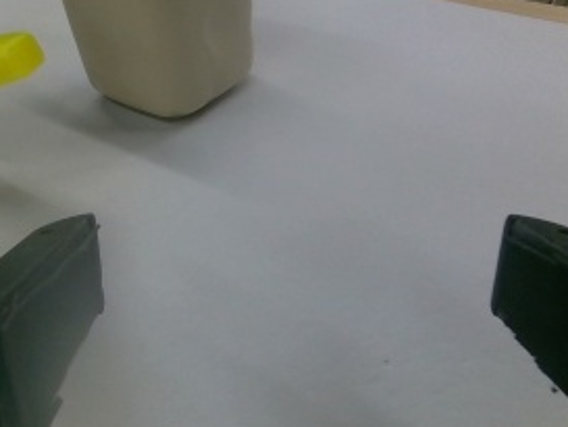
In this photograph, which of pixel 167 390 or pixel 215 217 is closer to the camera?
pixel 167 390

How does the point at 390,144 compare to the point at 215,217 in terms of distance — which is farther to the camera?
the point at 390,144

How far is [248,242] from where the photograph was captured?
18.1 cm

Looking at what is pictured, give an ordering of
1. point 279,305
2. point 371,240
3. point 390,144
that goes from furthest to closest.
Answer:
point 390,144 → point 371,240 → point 279,305

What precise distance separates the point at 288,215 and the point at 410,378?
0.08 m

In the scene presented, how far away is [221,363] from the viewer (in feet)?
0.47

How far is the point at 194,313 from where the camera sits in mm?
157

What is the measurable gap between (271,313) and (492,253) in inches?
3.46

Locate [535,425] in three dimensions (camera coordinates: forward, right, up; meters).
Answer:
(0.132, 0.070, -0.059)

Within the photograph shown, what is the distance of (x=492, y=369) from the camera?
0.14 meters

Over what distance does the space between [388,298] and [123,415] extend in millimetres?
94

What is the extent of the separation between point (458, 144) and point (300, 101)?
3.48 inches

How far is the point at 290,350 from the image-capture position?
0.484 ft

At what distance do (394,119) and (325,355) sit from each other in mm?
144

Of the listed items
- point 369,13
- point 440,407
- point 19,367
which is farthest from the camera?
point 369,13

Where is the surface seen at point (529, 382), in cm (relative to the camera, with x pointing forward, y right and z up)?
(14.1, 7.3, -5.0)

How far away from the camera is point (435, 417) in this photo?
0.13 meters

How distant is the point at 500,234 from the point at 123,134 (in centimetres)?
18.6

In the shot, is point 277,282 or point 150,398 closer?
point 150,398

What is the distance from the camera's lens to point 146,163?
0.22m

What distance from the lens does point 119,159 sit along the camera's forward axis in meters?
0.22

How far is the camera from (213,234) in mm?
185

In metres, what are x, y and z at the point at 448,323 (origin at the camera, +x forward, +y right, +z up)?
(0.155, 0.055, -0.037)
